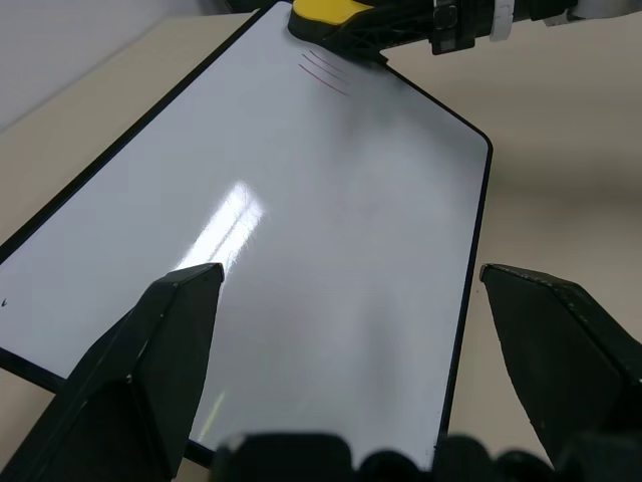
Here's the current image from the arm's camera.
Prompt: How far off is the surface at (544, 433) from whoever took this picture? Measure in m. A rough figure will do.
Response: Roughly 0.08 m from the viewpoint.

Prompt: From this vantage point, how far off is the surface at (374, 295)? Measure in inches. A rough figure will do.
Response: The camera is 8 in from the surface at (374, 295).

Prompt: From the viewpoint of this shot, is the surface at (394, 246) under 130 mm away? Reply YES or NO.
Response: NO

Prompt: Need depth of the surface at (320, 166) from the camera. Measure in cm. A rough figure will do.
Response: Roughly 23 cm from the viewpoint.

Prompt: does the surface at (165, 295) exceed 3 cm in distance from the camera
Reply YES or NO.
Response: YES

